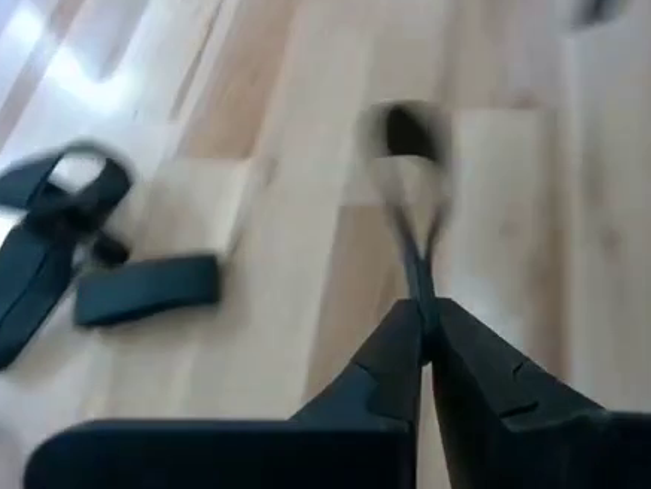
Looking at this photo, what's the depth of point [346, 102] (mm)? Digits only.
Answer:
219
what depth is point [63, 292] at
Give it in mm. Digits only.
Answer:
205
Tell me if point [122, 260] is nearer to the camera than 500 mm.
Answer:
yes
